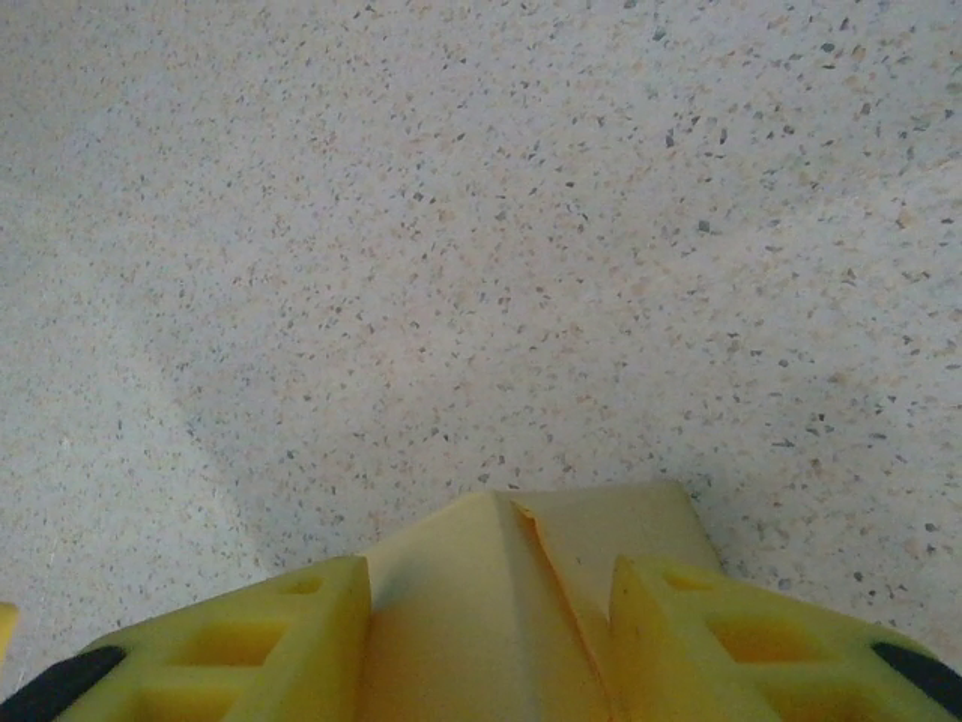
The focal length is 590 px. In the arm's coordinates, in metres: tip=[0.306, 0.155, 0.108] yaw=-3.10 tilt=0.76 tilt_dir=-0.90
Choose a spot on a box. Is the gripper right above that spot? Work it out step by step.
Box: at (602, 521)
Going straight down, the gripper lands at: (492, 585)
Gap right in the image ≈ 0.005 m
Gap up in the image ≈ 0.006 m
Image right, in the arm's axes = (cos(yaw), sin(yaw)) = (cos(-3.10), sin(-3.10)) = (-0.999, -0.042)
Image up, in the arm's axes = (-sin(yaw), cos(yaw)) = (0.042, -0.999)
Move = gap right × image right + gap up × image up = 0.005 × (-0.999, -0.042) + 0.006 × (0.042, -0.999) = (-0.005, -0.006) m
Goal = tip + move = (0.306, 0.155) + (-0.005, -0.006) = (0.301, 0.149) m
Distance to move = √((-0.005)² + (-0.006)²) = 0.008 m
Lined up (within 0.02 m)? 0.008 < 0.02, so yes
